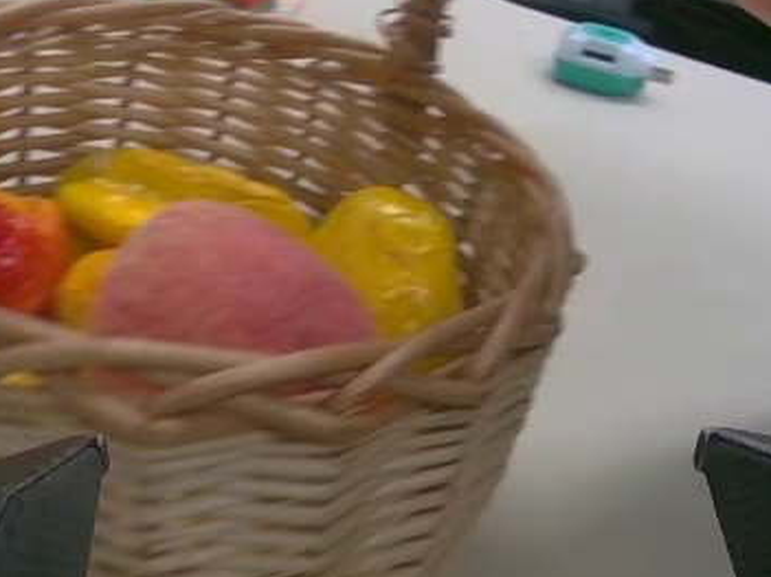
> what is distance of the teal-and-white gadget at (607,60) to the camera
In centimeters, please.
About 60.6 cm.
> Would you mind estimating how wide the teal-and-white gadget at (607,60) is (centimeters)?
Just about 4.9 cm.
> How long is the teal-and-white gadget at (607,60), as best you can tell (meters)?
Maybe 0.088 m.
